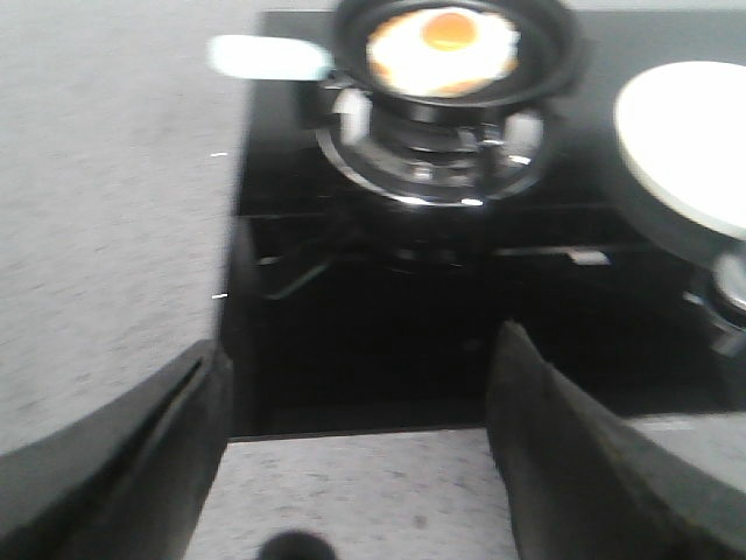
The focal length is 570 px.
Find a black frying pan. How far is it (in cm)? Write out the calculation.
Location: (550, 47)
Endpoints: (335, 62), (581, 62)
Size in pixels = 581 - 335 = 246 px
True size ≈ 14.9 cm
Distance = focal length · true size / size in pixels = 570 · 14.9 / 246 = 34.5 cm
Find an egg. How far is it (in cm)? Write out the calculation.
Location: (438, 51)
Endpoints: (367, 52), (515, 52)
Size in pixels = 515 - 367 = 148 px
True size ≈ 9.9 cm
Distance = focal length · true size / size in pixels = 570 · 9.9 / 148 = 38.1 cm
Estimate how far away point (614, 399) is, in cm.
30.5
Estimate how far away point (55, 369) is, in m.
0.311
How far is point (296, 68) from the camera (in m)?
0.314
